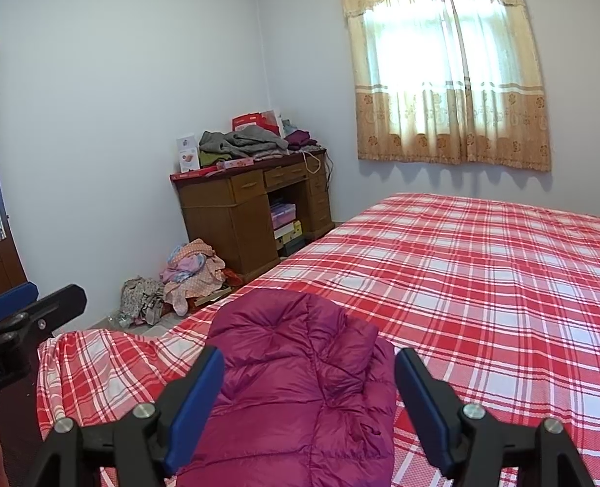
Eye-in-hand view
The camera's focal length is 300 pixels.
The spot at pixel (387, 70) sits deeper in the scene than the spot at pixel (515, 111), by 0.42 meters.
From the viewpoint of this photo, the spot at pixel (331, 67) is 2.14 meters away.
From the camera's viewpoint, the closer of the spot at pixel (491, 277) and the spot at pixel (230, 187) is the spot at pixel (491, 277).
